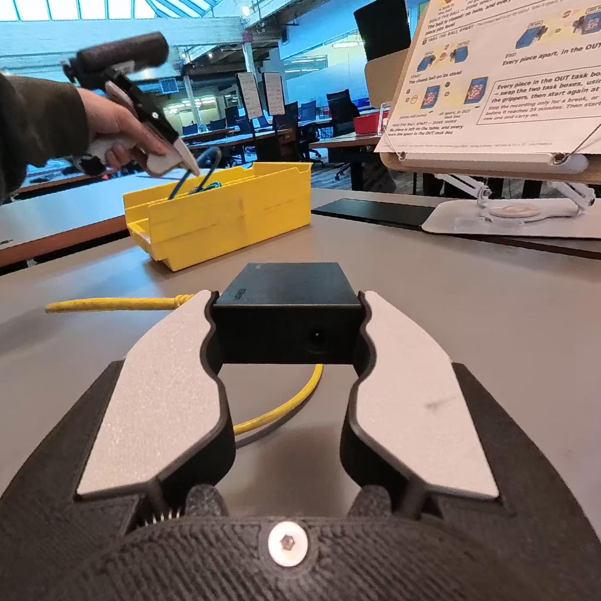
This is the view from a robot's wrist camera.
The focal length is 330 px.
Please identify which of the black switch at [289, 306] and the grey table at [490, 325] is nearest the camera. The nearer one is the black switch.
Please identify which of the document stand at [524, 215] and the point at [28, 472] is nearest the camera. The nearer one is the point at [28, 472].
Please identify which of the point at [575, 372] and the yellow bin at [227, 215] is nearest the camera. The nearer one is the point at [575, 372].
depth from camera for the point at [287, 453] It's 19.8 centimetres away.
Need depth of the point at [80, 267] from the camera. It's about 58.8 centimetres away.
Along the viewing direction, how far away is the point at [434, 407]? It's roughly 7.8 centimetres from the lens.
